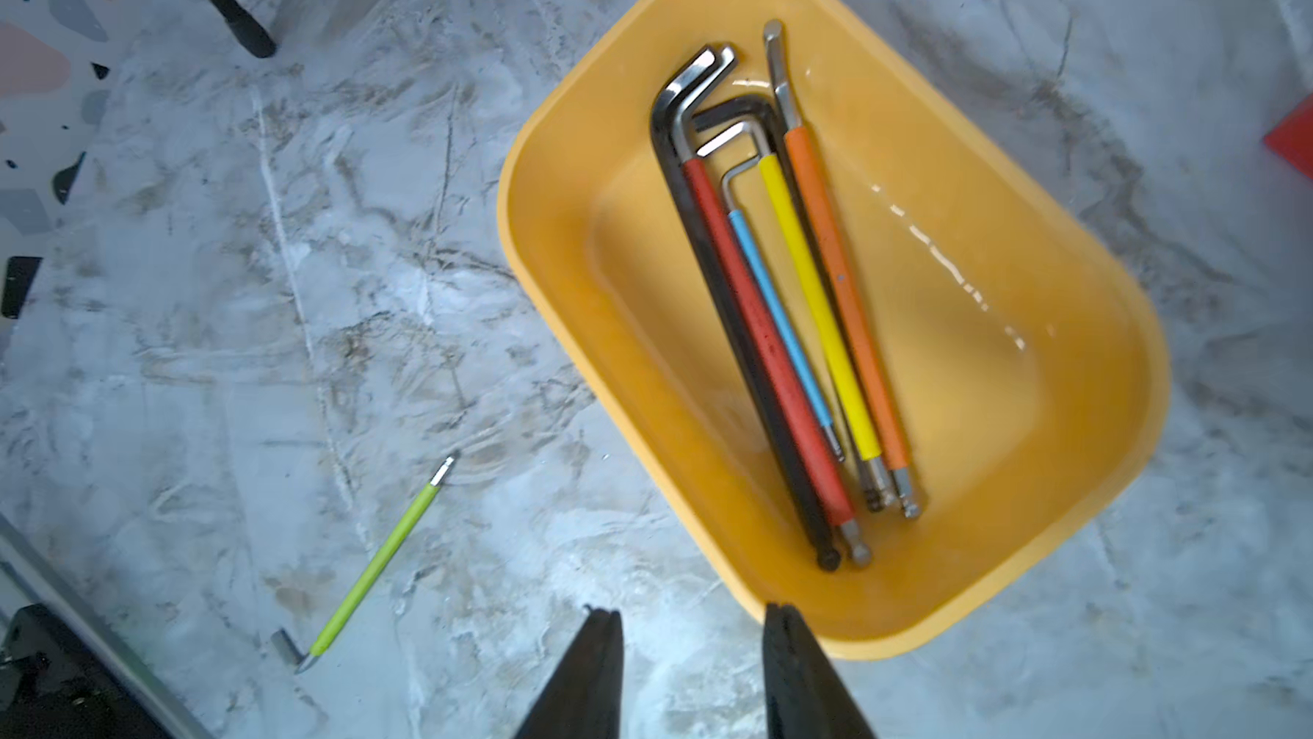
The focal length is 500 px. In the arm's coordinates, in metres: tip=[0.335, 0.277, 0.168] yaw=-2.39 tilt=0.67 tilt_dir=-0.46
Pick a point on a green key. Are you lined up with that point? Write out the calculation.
Green key: pixel (372, 569)
Where the gripper would land if lowered straight down: (780, 515)
Gap right in the picture ≈ -0.235 m
Gap up in the picture ≈ -0.039 m
Picture right, in the arm's axes = (cos(yaw), sin(yaw)) = (cos(-2.39), sin(-2.39)) = (-0.731, -0.683)
Picture up, in the arm's axes = (-sin(yaw), cos(yaw)) = (0.683, -0.731)
Move = gap right · picture right + gap up · picture up = -0.235 · (-0.731, -0.683) + (-0.039) · (0.683, -0.731) = (0.145, 0.189) m
Target = tip + move = (0.335, 0.277) + (0.145, 0.189) = (0.480, 0.466) m
Distance to move = √(0.145² + 0.189²) = 0.238 m
Lined up (within 0.02 m)? 0.238 ≥ 0.02, so no
